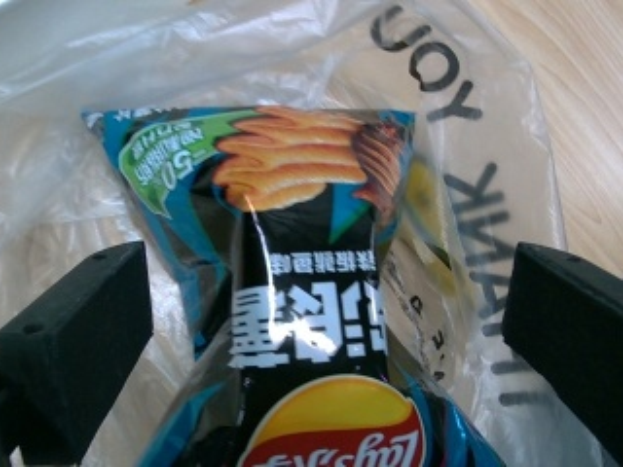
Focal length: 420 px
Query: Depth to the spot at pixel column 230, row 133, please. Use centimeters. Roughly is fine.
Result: 16 centimeters.
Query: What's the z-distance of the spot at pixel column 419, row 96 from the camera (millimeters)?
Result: 237 millimeters.
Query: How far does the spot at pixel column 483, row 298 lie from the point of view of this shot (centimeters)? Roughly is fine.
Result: 22 centimeters.
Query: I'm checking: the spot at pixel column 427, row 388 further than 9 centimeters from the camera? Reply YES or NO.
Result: YES.
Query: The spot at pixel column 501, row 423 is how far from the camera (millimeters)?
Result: 218 millimeters.
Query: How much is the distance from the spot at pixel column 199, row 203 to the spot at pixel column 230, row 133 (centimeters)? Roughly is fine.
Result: 3 centimeters.
